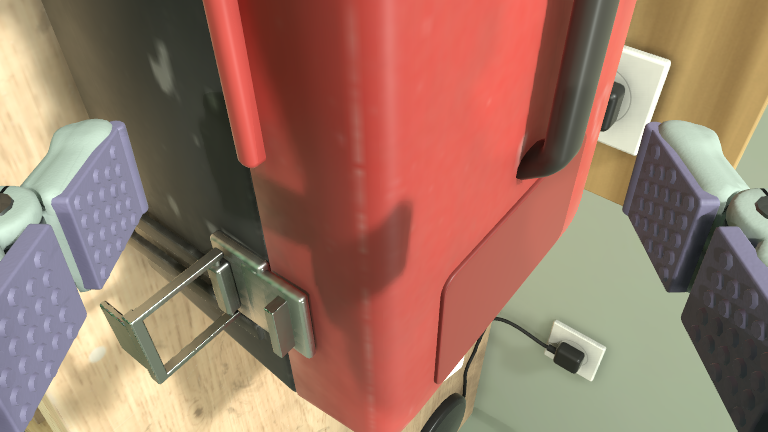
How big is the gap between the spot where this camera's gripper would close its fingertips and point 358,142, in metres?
0.039

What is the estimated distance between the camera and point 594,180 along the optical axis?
567 millimetres

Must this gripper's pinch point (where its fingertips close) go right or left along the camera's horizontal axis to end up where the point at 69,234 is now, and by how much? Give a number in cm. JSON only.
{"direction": "left", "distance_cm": 5.6}

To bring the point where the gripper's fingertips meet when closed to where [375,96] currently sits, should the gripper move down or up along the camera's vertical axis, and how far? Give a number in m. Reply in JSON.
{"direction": "up", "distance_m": 0.019}

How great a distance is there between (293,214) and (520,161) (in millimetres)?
103

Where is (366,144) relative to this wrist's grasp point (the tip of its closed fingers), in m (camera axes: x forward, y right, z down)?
(0.037, -0.005, -0.008)

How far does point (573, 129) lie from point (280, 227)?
0.378 ft

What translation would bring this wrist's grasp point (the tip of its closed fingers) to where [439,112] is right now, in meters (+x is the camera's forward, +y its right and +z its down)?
(0.050, 0.016, -0.019)

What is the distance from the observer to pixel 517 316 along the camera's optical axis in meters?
1.046

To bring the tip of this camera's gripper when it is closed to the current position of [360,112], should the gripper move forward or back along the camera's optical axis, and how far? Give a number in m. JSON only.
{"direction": "forward", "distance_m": 0.030}

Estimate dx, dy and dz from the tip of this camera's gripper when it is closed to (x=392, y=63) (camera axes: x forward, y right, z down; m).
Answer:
(0.021, 0.002, -0.027)

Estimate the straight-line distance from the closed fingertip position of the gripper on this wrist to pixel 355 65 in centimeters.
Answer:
3.3

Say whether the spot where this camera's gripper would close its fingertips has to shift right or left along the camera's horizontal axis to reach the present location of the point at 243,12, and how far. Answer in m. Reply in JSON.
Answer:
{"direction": "left", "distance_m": 0.037}

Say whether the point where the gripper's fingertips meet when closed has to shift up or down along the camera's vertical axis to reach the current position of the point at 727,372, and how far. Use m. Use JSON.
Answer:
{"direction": "down", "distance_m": 0.036}

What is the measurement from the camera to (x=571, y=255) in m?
0.904

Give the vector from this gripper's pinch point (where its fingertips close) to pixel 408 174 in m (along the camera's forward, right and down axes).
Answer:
(0.051, 0.007, -0.001)

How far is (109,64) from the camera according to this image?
0.248 m

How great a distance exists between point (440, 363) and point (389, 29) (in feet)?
0.601

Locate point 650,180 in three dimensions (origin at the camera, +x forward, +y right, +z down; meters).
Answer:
(0.130, 0.054, -0.007)

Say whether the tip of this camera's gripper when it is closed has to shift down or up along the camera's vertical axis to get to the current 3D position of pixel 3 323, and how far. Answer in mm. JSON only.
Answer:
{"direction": "down", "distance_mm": 27}
